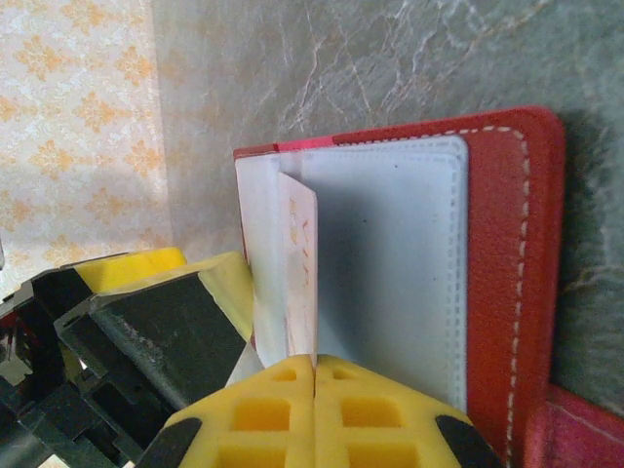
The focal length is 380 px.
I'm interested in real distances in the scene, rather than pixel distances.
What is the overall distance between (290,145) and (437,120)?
70 millimetres

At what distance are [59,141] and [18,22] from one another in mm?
165

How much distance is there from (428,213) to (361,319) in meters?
0.038

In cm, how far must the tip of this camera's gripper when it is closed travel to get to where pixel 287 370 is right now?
1.5

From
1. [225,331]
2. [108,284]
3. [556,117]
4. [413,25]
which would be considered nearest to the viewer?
[556,117]

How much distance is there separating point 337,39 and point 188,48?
0.846 feet

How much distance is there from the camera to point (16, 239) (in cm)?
56.3

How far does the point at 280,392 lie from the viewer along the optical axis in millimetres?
72

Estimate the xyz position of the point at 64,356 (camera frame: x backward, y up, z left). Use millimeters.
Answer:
(-160, -53, 106)

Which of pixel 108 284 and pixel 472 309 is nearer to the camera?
pixel 472 309

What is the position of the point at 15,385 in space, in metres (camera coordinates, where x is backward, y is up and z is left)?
(-0.129, -0.053, 0.103)

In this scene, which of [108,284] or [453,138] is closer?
[453,138]

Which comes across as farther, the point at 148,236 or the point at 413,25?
the point at 148,236

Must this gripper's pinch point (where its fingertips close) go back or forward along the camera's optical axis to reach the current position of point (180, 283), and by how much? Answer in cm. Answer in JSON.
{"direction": "forward", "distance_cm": 4.4}

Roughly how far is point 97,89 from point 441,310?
666 mm

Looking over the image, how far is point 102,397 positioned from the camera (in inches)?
4.96

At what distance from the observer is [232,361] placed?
0.487ft

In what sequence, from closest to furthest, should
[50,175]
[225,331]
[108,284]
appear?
[225,331]
[108,284]
[50,175]

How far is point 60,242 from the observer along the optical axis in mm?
587

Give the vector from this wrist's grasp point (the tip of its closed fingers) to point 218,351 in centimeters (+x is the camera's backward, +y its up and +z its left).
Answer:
(-5.2, -1.1, 3.7)

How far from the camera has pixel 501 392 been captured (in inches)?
2.40

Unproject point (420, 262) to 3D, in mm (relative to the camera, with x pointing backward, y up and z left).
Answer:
(-74, -6, -20)

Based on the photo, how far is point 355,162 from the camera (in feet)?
0.297

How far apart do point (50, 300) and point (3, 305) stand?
0.073 ft

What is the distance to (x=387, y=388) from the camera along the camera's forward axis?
0.237ft

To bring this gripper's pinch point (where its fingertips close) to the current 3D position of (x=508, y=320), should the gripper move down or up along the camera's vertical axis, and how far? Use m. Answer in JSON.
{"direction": "up", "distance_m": 0.021}

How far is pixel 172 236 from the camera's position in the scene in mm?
615
